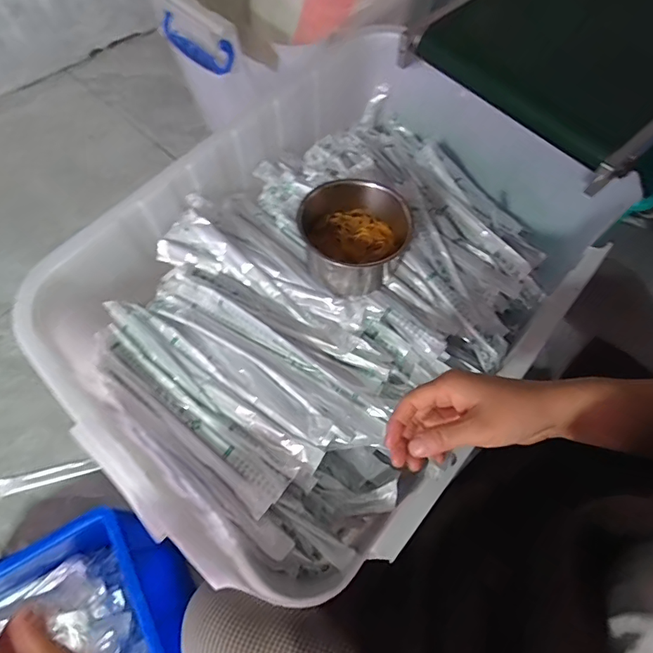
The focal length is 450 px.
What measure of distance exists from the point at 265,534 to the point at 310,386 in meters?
0.17

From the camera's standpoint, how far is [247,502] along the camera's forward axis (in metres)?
0.51

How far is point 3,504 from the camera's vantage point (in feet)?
2.76

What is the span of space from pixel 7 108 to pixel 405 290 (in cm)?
126.5

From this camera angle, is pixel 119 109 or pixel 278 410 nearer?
pixel 278 410

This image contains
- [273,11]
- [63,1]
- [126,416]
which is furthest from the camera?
[63,1]

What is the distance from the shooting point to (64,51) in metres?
1.20

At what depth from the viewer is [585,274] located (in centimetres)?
52.9

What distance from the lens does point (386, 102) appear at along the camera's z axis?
80.0cm

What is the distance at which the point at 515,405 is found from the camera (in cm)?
32.2

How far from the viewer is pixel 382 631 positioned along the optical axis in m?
0.39

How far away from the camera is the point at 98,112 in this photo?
1192 millimetres

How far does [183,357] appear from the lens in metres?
0.55

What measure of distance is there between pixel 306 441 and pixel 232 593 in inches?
6.19

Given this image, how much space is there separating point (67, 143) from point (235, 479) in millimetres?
1048

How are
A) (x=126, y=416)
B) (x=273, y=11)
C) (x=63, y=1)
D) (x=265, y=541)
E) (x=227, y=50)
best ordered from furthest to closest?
(x=63, y=1) > (x=273, y=11) > (x=227, y=50) > (x=126, y=416) > (x=265, y=541)

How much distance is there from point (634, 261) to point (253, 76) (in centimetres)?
90.1

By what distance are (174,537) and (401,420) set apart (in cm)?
24.8

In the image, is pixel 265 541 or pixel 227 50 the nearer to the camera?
pixel 265 541

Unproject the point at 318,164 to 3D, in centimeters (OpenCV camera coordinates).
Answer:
(-1.1, -23.5, 65.6)

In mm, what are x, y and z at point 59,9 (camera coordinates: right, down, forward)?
(-659, -782, 1116)

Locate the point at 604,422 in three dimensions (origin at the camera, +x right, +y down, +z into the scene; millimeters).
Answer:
(197, 68, 316)

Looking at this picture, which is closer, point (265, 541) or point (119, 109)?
point (265, 541)
